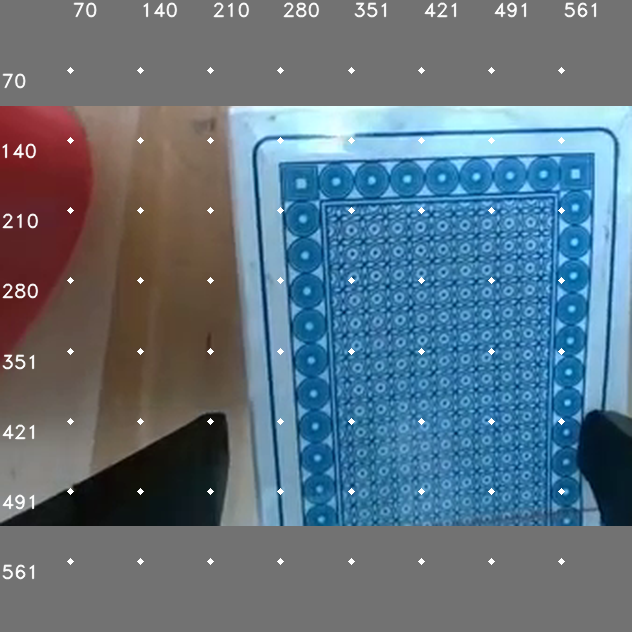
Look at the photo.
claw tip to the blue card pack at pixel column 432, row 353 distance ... 2.0 cm.
